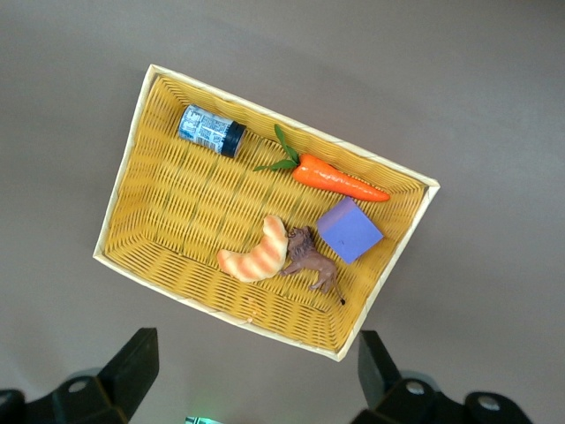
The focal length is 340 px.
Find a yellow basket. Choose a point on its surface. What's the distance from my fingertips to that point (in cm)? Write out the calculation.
Where the fingertips would meet: at (262, 337), depth ≈ 16.4 cm
Yellow basket: at (159, 221), depth ≈ 52.4 cm
Forward = object depth - fingertip depth = 52.4 - 16.4 = 36.0 cm
Right of the fingertips ≈ -18.2 cm
Down from the fingertips ≈ -4.8 cm
Distance = √(forward² + right² + down²) = √(36.0² + (-18.2)² + (-4.8)²) = 40.6 cm
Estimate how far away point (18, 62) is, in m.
0.48
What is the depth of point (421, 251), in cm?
51.6
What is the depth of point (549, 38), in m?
0.44
